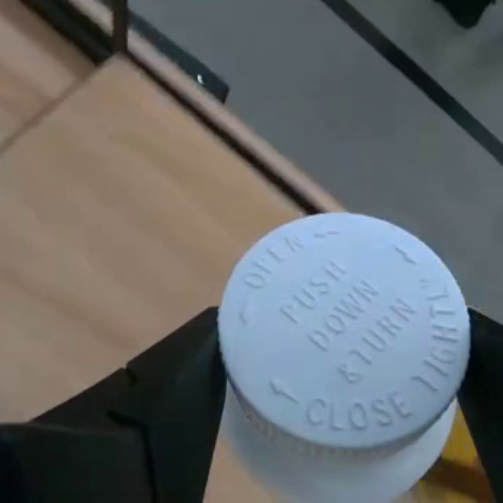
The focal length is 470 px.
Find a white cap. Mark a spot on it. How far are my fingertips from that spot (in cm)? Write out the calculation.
Where the fingertips would meet: pixel (342, 326), depth: about 10.9 cm
White cap: pixel (346, 323), depth: about 9.3 cm
Ahead = object depth - fingertip depth = 9.3 - 10.9 = -1.6 cm
Right of the fingertips: about -0.1 cm
Down from the fingertips: about -0.3 cm
Straight-line distance = sqrt(ahead^2 + right^2 + down^2) = sqrt((-1.6)^2 + (-0.1)^2 + (-0.3)^2) = 1.6 cm
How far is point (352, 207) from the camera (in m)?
1.358
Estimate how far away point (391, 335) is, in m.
0.092
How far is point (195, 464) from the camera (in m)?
0.079
